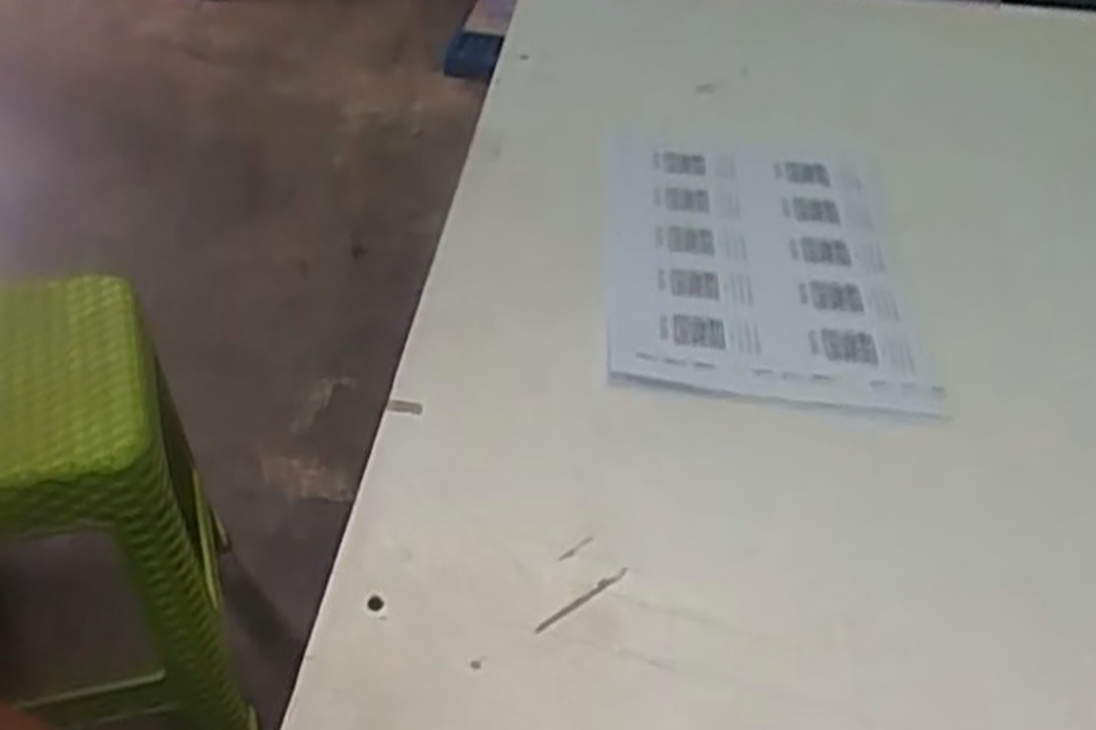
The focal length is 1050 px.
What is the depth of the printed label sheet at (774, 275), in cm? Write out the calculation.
Edge pixels: (608, 368), (932, 370)
Actual span ≈ 23.1 cm
Apparent span = √((932 − 608)² + (370 − 368)²) = 324 px
Depth = focal length × actual span ÷ apparent span = 1050 × 23.1 ÷ 324 = 74.9 cm
